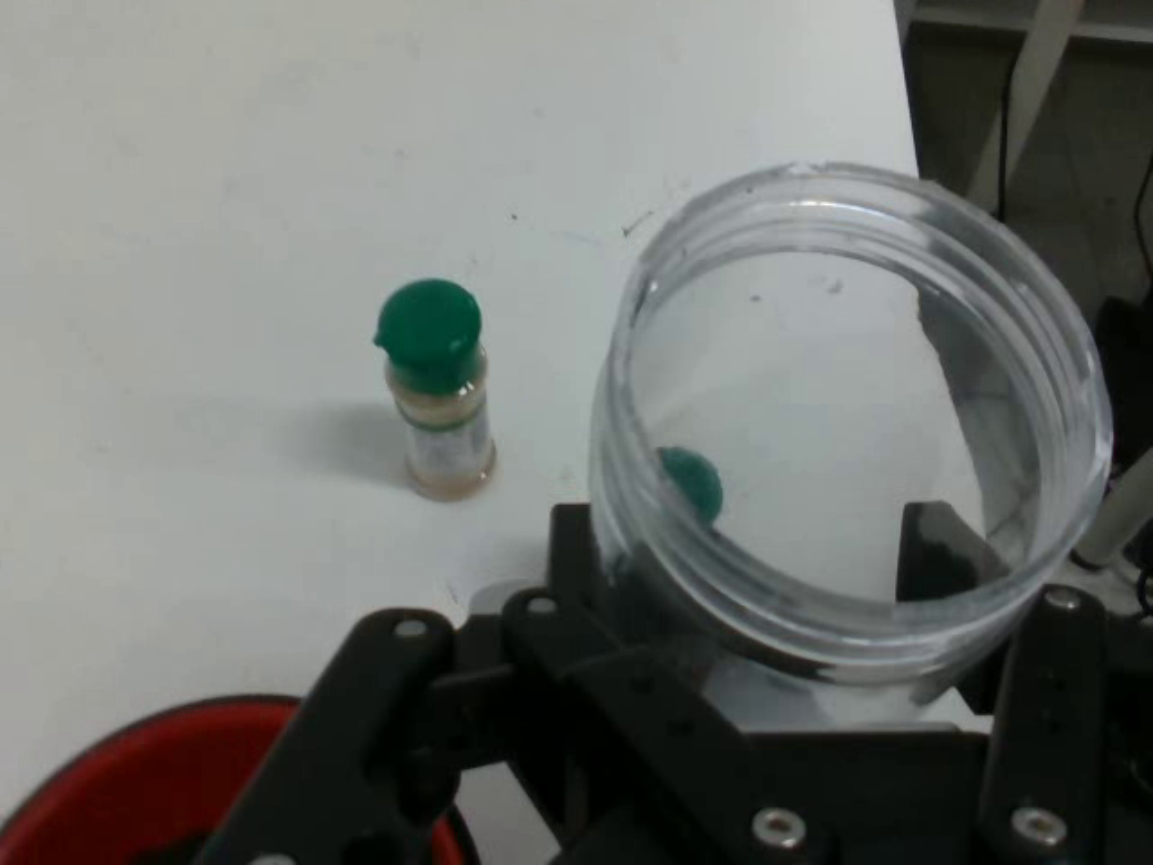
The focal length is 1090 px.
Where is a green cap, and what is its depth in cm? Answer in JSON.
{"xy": [429, 319], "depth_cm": 37.7}
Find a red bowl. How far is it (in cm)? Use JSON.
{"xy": [157, 784], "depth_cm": 34.5}
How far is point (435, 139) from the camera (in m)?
0.573
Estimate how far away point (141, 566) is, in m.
0.437
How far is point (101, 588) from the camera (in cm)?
43.2
